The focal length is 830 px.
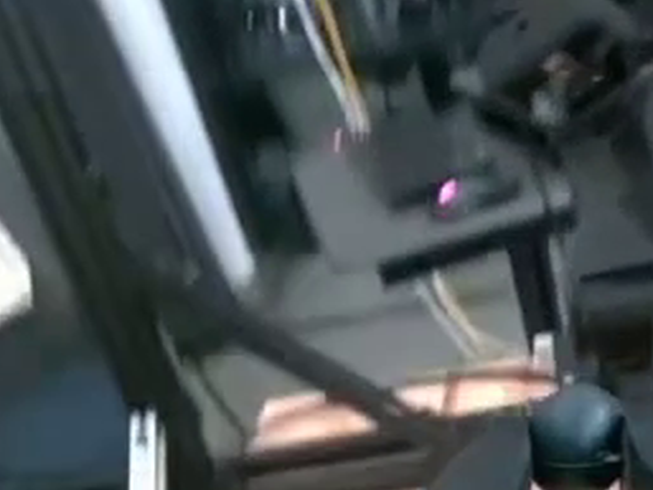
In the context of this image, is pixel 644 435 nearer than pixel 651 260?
Yes

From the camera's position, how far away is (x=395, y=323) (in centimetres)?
312.4

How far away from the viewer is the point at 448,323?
9.812 feet

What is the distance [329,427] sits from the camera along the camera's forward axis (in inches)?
29.69

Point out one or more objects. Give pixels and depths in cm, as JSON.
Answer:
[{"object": "small dark berry", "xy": [572, 437], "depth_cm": 9.6}]

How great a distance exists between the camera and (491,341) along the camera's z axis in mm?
2735

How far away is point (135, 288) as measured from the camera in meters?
0.63

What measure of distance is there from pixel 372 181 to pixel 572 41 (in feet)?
3.27

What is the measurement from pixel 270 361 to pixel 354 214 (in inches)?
23.09

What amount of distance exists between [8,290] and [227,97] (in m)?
2.04

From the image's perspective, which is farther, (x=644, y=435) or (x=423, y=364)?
(x=423, y=364)

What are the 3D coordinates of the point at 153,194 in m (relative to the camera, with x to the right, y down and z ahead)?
(-0.639, -0.188, 3.411)

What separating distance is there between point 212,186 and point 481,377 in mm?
2984

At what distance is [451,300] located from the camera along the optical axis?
124.82 inches

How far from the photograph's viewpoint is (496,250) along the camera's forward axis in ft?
3.38

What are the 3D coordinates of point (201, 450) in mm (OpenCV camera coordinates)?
(-96, 165, 681)

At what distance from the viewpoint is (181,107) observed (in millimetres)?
3608

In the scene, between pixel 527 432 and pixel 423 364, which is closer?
pixel 527 432
